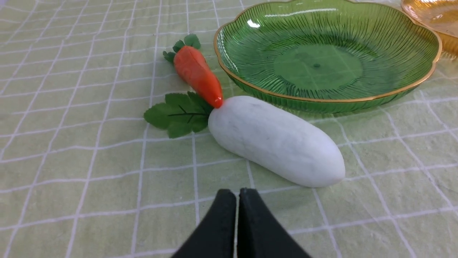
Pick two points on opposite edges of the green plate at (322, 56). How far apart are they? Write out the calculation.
Physical size ≈ 22.9 cm
Opposite edges: (217, 56), (439, 56)
Apparent size = 439 - 217 = 222 px
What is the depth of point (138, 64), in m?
0.437
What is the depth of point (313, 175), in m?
0.244
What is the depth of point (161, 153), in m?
0.310
